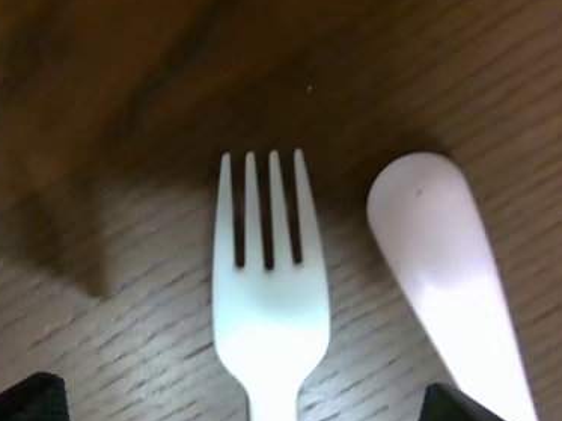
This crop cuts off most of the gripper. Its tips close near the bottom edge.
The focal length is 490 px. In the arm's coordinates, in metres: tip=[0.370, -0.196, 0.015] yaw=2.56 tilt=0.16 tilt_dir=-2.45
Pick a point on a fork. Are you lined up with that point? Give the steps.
Fork: pixel (271, 314)
Going straight down, the gripper lands at: (235, 365)
Offset right in the image ≈ 0.008 m
Offset up in the image ≈ 0.014 m
Image right, in the arm's axes = (cos(yaw), sin(yaw)) = (cos(2.56), sin(2.56)) = (-0.836, 0.549)
Image up, in the arm's axes = (-sin(yaw), cos(yaw)) = (-0.549, -0.836)
Move = offset right × image right + offset up × image up = 0.008 × (-0.836, 0.549) + 0.014 × (-0.549, -0.836) = (-0.014, -0.007) m
Target = tip + move = (0.370, -0.196) + (-0.014, -0.007) = (0.356, -0.203) m
Length of the move = √((-0.014)² + (-0.007)²) = 0.016 m
Lined up (within 0.02 m)? 0.016 < 0.02, so yes
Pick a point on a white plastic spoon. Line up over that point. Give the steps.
White plastic spoon: pixel (422, 212)
Going straight down, the gripper lands at: (235, 365)
Offset right in the image ≈ 0.038 m
Offset up in the image ≈ 0.037 m
Image right, in the arm's axes = (cos(yaw), sin(yaw)) = (cos(2.56), sin(2.56)) = (-0.836, 0.549)
Image up, in the arm's axes = (-sin(yaw), cos(yaw)) = (-0.549, -0.836)
Move = offset right × image right + offset up × image up = 0.038 × (-0.836, 0.549) + 0.037 × (-0.549, -0.836) = (-0.052, -0.010) m
Target = tip + move = (0.370, -0.196) + (-0.052, -0.010) = (0.318, -0.206) m
Length of the move = √((-0.052)² + (-0.010)²) = 0.053 m
Lined up already (within 0.02 m)? 0.053 ≥ 0.02, so no
